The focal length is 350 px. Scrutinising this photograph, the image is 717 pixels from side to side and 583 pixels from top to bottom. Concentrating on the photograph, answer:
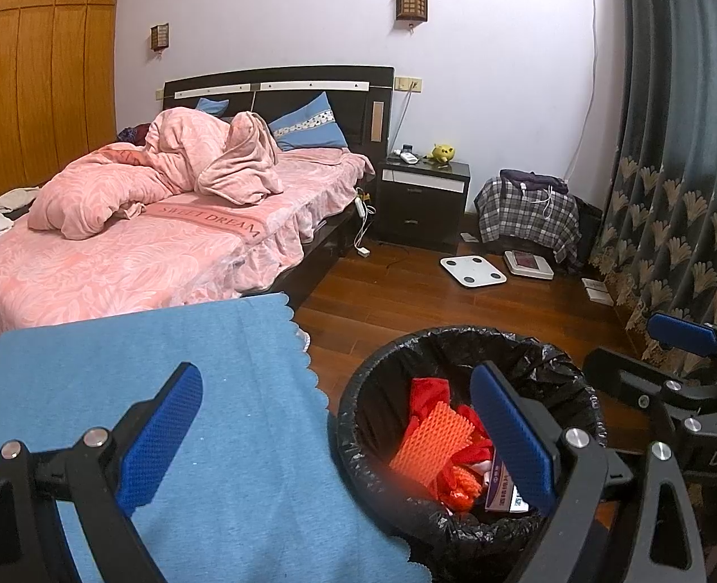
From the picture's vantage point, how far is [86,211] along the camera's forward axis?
79.6 cm

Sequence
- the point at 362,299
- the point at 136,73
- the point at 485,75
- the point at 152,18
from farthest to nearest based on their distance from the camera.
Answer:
1. the point at 136,73
2. the point at 152,18
3. the point at 485,75
4. the point at 362,299

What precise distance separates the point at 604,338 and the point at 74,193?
87.30 inches

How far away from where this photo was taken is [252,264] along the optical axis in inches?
39.84

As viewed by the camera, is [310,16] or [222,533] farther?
[310,16]

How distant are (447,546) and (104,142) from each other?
12.959 feet

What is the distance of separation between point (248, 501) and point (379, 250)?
1.73 meters

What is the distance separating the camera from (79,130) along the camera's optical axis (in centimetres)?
222.9

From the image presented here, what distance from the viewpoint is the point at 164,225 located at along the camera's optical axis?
95.4cm

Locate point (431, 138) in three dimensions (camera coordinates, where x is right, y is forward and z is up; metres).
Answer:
(0.476, 2.005, 0.958)

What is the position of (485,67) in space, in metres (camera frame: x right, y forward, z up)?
(0.801, 1.687, 1.346)

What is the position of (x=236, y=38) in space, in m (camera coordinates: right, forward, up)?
(-0.888, 1.965, 1.890)

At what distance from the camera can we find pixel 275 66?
6.624 feet

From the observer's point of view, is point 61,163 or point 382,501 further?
point 61,163

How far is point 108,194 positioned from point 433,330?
40.88 inches

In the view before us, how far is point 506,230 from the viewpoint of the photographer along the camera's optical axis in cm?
188.2

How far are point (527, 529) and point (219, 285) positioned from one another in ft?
2.84

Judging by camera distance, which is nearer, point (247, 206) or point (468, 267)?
point (247, 206)

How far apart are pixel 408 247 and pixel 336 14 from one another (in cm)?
162.6

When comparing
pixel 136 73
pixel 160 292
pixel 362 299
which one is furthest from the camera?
pixel 136 73

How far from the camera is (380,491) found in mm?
287

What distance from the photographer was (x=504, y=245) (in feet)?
6.38

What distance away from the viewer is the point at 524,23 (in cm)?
145.7
